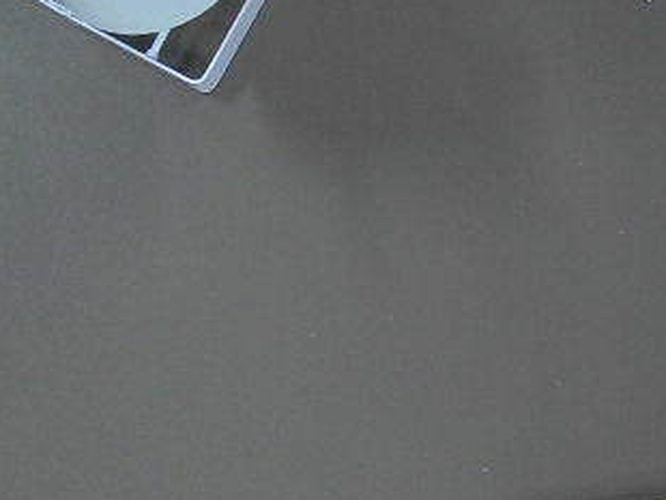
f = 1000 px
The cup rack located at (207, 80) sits 42.5 centimetres from the camera.
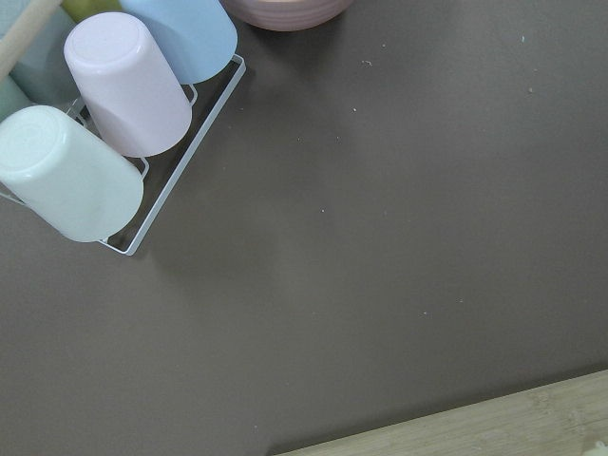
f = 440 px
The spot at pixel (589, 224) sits 42.2 centimetres from the camera.
